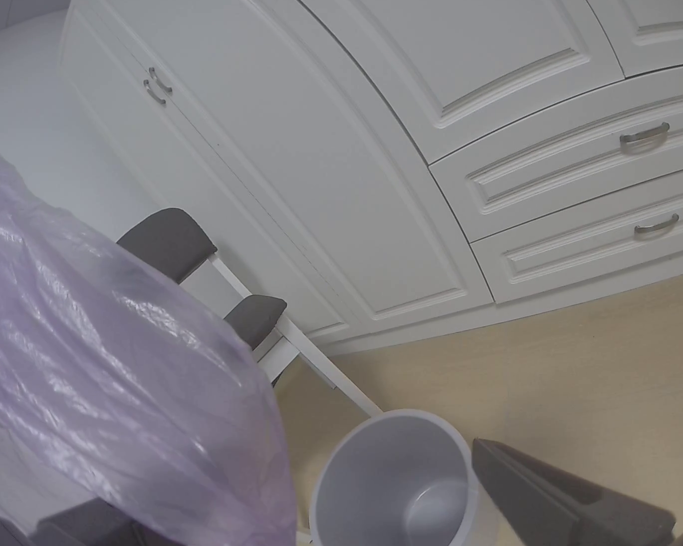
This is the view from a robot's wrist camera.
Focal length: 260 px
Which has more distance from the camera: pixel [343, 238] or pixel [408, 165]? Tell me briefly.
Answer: It's pixel [343, 238].
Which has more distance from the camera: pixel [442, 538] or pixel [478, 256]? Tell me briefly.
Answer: It's pixel [478, 256].
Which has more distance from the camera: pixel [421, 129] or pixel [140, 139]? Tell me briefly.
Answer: It's pixel [140, 139].
